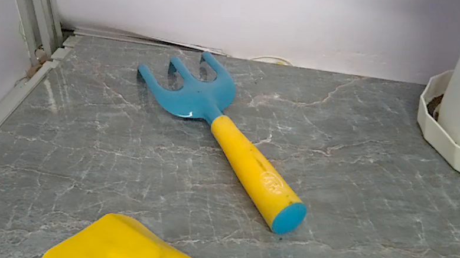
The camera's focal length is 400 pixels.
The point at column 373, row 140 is 0.0 cm above the floor.
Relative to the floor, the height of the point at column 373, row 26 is 3.7 cm.
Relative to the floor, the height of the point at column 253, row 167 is 2.1 cm.
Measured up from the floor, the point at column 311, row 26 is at 2.9 cm.
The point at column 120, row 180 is 0.0 cm above the floor.
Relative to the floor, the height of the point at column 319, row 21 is 3.4 cm.
